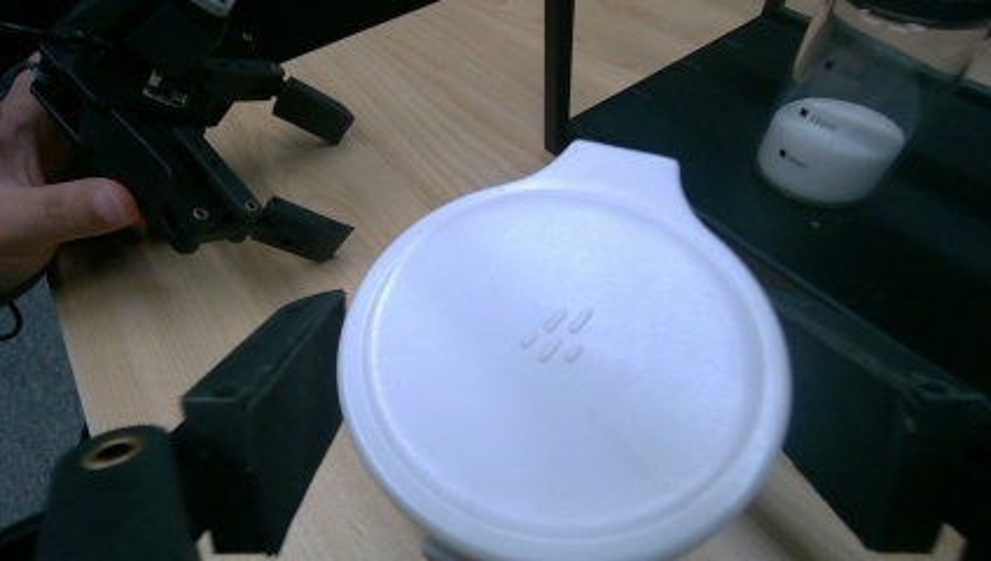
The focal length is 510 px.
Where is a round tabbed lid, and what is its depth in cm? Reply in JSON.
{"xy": [562, 361], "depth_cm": 6.0}
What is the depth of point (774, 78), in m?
0.301
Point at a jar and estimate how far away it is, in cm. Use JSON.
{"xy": [835, 129], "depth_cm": 20.6}
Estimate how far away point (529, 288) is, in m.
0.065
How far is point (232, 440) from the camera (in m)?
0.061
